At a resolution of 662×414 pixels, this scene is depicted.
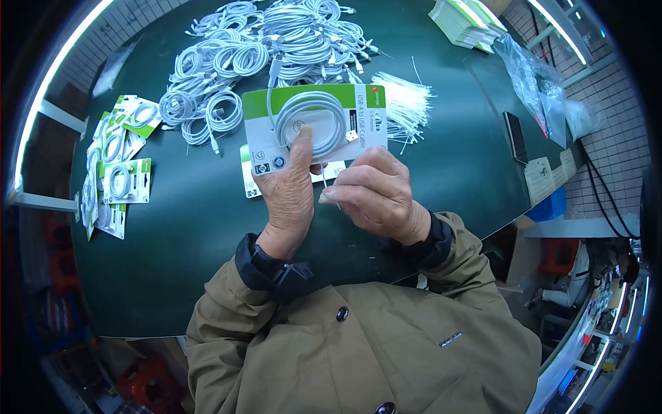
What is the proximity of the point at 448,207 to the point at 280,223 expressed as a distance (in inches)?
13.05

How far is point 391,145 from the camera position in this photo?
390 mm

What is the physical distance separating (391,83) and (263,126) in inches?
12.84

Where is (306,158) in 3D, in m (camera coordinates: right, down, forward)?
(-0.026, -0.065, 0.230)

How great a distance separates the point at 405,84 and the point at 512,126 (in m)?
0.366

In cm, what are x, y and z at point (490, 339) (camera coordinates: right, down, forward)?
(19.4, 14.8, 17.1)

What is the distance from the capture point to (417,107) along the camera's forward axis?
37.4 centimetres

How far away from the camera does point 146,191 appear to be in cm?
33.5

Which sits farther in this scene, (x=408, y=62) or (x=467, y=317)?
(x=408, y=62)

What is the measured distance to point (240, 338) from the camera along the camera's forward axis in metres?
0.268

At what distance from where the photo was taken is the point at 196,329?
0.235 meters

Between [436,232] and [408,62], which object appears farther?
[408,62]

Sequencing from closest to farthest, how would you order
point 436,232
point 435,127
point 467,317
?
1. point 467,317
2. point 436,232
3. point 435,127

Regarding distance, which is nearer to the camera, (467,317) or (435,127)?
(467,317)

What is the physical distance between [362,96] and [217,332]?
380mm

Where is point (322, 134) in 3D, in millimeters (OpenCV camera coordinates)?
(-9, -99, 244)

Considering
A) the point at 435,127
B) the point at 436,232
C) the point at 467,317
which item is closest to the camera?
the point at 467,317

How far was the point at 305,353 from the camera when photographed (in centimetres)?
21.0

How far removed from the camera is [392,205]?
0.680 ft

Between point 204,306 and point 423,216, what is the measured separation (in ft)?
1.142

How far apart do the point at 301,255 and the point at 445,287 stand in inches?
10.69

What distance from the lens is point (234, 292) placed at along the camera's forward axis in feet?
0.850

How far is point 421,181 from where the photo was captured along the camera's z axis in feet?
1.288
